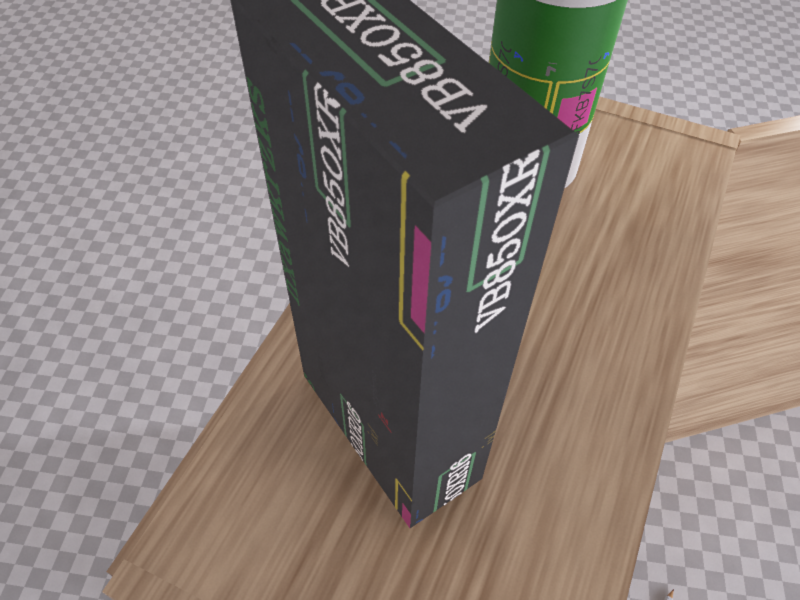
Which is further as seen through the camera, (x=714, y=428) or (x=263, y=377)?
(x=714, y=428)

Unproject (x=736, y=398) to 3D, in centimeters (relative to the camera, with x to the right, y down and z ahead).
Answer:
(38.5, 11.3, 79.1)

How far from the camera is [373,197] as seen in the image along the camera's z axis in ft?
0.500

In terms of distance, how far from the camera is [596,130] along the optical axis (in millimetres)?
427

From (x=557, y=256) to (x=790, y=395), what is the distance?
0.626 m

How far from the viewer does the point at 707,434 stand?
0.860 metres

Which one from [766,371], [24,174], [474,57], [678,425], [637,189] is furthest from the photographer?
[24,174]

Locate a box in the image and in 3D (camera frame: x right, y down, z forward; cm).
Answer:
[402, 226], at (0.1, -1.6, 14.6)

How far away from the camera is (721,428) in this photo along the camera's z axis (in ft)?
2.839

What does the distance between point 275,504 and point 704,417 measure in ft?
2.201

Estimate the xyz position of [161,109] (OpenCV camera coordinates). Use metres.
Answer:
(-0.420, -0.335, 1.217)

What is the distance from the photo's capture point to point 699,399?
761mm

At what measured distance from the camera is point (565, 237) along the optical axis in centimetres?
37.4

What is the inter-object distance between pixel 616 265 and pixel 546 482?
0.129 metres

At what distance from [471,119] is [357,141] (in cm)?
2.4

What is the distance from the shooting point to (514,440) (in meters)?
0.303

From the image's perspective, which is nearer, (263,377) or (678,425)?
(263,377)

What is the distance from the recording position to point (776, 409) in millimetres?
865
